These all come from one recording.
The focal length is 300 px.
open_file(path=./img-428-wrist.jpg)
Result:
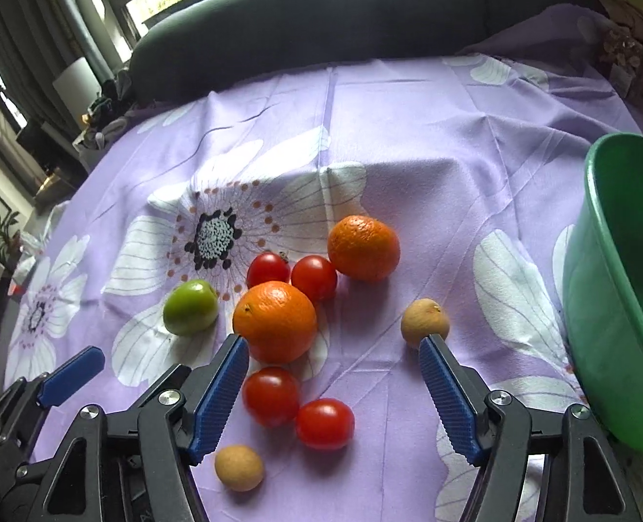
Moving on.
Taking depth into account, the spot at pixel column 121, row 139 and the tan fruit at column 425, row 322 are 63.3 cm apart.
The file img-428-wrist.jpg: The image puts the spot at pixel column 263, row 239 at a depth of 21.2 cm.
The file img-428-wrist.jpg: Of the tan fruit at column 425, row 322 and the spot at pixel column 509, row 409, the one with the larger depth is the tan fruit at column 425, row 322.
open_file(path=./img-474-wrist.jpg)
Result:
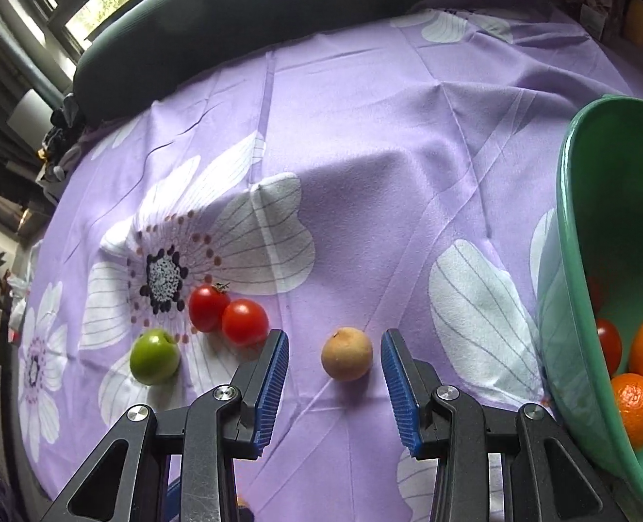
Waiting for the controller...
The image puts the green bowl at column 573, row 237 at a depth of 6.5 cm.
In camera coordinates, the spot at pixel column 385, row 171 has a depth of 16.3 cm.
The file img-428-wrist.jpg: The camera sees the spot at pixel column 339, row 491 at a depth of 11.3 cm.
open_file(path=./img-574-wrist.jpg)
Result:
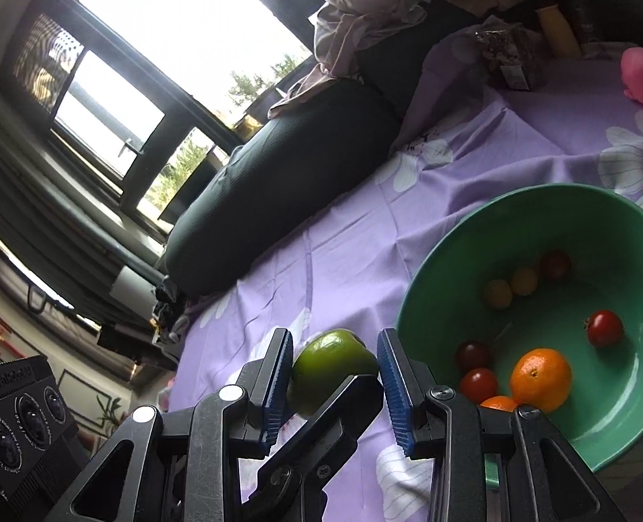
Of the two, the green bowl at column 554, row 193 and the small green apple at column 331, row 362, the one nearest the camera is the small green apple.
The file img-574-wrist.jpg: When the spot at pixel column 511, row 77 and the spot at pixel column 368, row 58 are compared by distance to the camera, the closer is the spot at pixel column 511, row 77.
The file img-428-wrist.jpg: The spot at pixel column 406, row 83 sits 31.8 cm from the camera.
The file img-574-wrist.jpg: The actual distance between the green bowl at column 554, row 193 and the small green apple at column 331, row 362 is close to 19.7 cm.
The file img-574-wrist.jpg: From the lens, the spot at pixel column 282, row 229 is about 67.3 cm away.
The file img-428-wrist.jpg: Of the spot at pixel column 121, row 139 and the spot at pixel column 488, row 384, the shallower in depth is the spot at pixel column 488, row 384.
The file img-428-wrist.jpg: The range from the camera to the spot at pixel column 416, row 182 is 18.9 cm.
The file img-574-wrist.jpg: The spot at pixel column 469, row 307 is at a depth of 23.3 cm.
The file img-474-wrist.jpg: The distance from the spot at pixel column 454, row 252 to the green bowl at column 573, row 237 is 6.2 cm.
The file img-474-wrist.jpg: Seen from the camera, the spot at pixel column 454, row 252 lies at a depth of 12.5 cm.
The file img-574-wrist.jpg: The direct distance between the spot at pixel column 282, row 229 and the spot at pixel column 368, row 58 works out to 42.0 cm.
